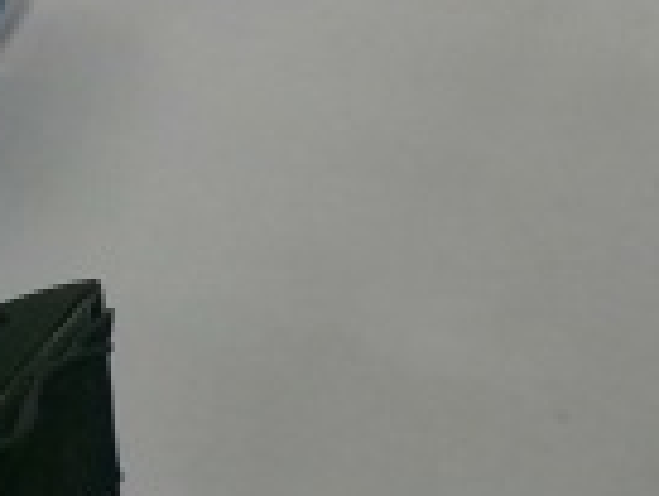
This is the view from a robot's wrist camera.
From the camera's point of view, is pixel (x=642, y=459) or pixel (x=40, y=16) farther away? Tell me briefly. It's pixel (x=40, y=16).
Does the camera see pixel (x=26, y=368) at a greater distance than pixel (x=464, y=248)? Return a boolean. False
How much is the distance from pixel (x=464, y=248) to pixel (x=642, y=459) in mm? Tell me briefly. roughly 52 mm
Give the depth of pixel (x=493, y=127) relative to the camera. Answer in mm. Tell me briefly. Its depth is about 208 mm.
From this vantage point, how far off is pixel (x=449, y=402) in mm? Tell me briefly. Somewhere near 178 mm.
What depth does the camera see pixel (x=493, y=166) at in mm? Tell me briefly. Close to 202 mm.
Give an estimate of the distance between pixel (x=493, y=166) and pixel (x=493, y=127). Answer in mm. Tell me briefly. The distance is about 10 mm.
